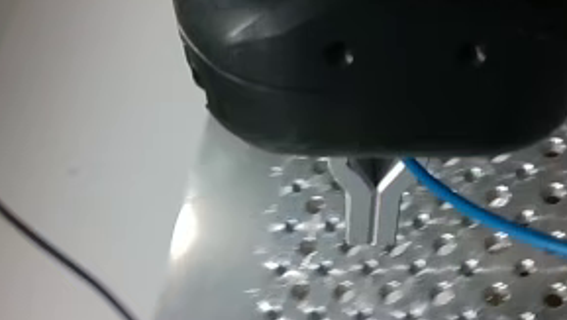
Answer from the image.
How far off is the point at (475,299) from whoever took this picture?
8.5 in.
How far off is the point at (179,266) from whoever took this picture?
11.3 in.
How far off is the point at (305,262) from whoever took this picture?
10.1 in.
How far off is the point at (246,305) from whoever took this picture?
10.2 in.
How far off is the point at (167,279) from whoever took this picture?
11.2 in.
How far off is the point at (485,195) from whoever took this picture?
9.2 in.
